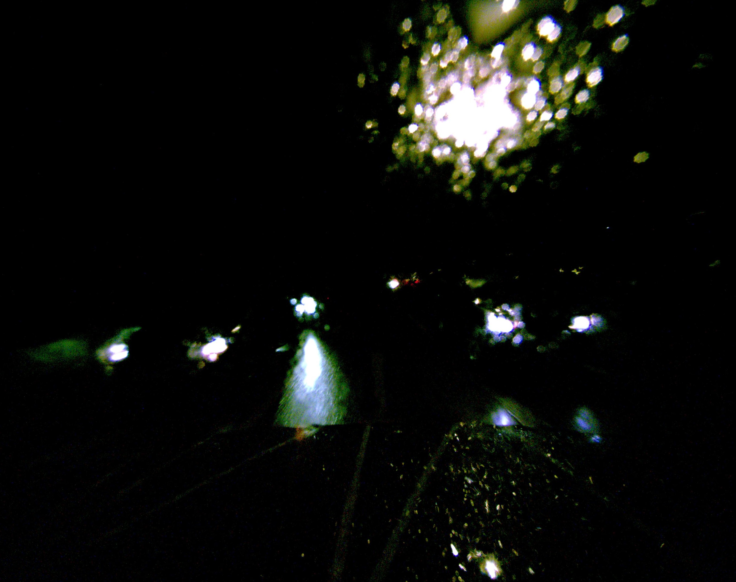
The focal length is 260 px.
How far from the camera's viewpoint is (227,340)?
388cm

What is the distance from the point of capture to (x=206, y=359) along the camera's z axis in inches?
147

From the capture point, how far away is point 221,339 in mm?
3808

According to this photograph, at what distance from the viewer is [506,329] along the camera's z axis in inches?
178

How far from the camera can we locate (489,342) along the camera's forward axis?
4.66 metres

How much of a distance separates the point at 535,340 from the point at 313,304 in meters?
8.45

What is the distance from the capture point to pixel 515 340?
4.47 m

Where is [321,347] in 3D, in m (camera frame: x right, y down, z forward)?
(-1.39, 1.53, 7.42)

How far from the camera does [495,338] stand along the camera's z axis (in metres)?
4.61

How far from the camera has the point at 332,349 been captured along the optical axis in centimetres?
704

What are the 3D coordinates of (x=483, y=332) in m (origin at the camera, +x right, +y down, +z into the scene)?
(2.08, 0.70, 4.71)

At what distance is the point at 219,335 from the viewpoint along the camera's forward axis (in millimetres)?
3760

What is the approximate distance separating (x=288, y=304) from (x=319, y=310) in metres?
5.05

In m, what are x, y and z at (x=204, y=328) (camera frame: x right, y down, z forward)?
(-2.66, 0.55, 4.16)
